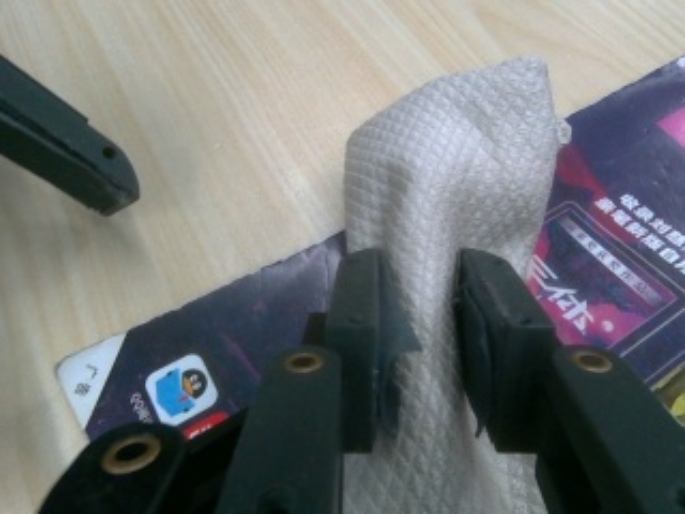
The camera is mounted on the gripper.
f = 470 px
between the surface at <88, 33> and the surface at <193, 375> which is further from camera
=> The surface at <88, 33>, it's more distant.
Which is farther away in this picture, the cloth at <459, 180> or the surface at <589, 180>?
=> The surface at <589, 180> lies farther out.
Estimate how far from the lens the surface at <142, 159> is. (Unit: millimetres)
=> Somewhere near 147 millimeters.
